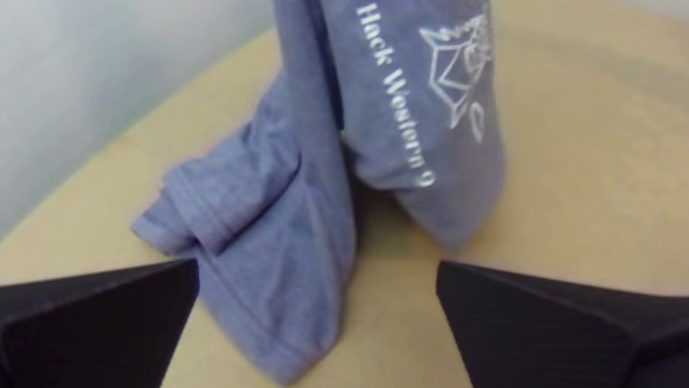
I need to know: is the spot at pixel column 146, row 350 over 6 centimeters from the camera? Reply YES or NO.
YES

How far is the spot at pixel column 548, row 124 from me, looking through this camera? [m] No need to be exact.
approx. 0.33 meters

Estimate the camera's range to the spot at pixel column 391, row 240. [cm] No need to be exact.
approx. 28 centimeters

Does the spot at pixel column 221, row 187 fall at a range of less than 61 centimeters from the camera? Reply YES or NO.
YES

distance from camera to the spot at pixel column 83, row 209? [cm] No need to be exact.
approx. 35 centimeters

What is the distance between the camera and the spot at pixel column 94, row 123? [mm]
approx. 504 millimeters

